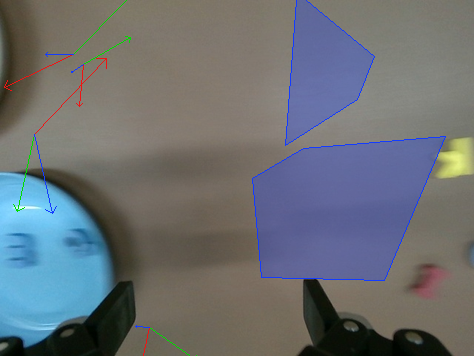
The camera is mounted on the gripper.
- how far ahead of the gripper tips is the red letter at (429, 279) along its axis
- ~101 mm
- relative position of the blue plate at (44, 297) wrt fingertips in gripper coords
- left 199 mm; down 85 mm; forward 138 mm
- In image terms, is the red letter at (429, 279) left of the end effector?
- no
